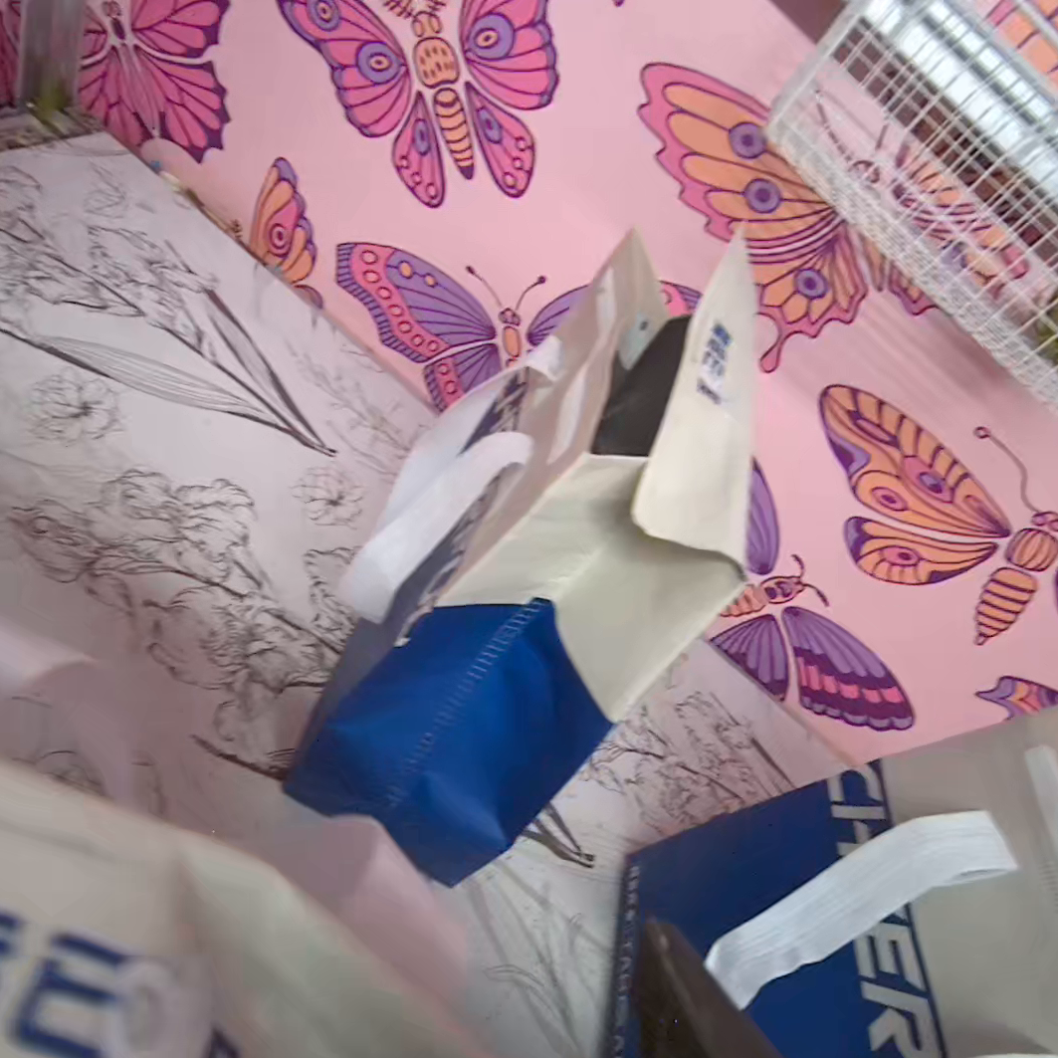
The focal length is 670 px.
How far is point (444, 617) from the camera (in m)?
0.261
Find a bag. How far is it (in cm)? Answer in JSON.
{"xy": [548, 565], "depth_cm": 24.6}
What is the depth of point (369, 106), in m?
0.544
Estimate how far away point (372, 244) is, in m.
0.604
